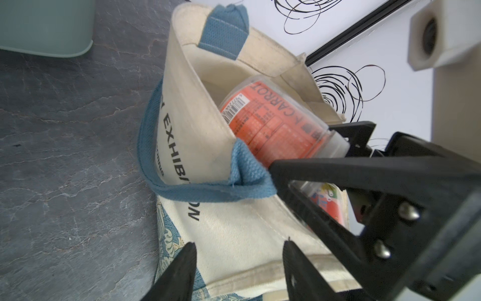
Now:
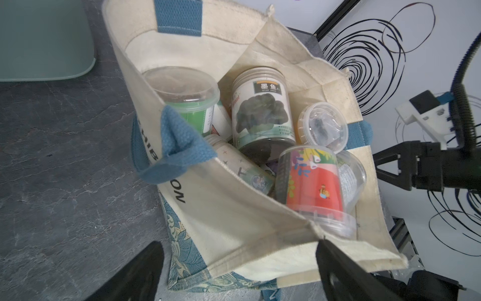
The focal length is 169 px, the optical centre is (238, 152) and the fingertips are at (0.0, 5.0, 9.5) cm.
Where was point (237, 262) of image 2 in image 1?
[247, 284]
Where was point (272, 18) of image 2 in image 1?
[303, 65]
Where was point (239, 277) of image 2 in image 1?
[233, 295]
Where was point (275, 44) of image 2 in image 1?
[296, 83]
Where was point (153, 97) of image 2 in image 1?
[221, 124]
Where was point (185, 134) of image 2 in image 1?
[256, 171]
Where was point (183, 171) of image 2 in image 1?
[236, 200]
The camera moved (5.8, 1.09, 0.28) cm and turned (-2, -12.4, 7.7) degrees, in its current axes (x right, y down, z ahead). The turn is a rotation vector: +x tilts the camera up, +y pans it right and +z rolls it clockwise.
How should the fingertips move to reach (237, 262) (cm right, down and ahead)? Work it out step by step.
Same point in image 1: (247, 284)
Lens distortion: small
With the camera's turn undone = (247, 284) rotated by (2, 12.4, -7.7) degrees = (302, 276)
Disparity in x = 302 - 237 = 65 px
Pixels from centre = 302 - 238 = 64 px
Depth = (focal length * move right - pixels from centre * move ahead) / disparity = (169 * 5.8 - 64 * 0.28) / 65 = (980.2 - 17.92) / 65 = 962.28 / 65 = 14.8 cm
Right of the camera: about -0.1 cm
Down from the camera: about 9.1 cm
From the fingertips = (right, down, depth) - fingertips = (-0.1, 9.1, 14.8) - (0.0, 5.0, 9.5) = (-0.1, 4.1, 5.3) cm
Would the fingertips close on that exact spot? no
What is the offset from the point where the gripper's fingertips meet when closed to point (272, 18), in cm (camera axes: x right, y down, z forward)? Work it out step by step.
Same point in image 1: (303, 65)
Lens distortion: small
With the camera's turn undone = (303, 65) rotated by (2, 12.4, -7.7) degrees = (336, 35)
Disparity in x = 336 - 272 = 64 px
Pixels from centre = 336 - 238 = 98 px
Depth = (focal length * move right - pixels from centre * move ahead) / disparity = (169 * 5.8 - 98 * 0.28) / 64 = (980.2 - 27.44) / 64 = 952.76 / 64 = 14.9 cm
Right of the camera: about 3.0 cm
Down from the camera: about -11.1 cm
From the fingertips = (right, down, depth) - fingertips = (3.0, -11.1, 14.9) - (0.0, 5.0, 9.5) = (3.0, -16.1, 5.4) cm
Would the fingertips close on that exact spot? no
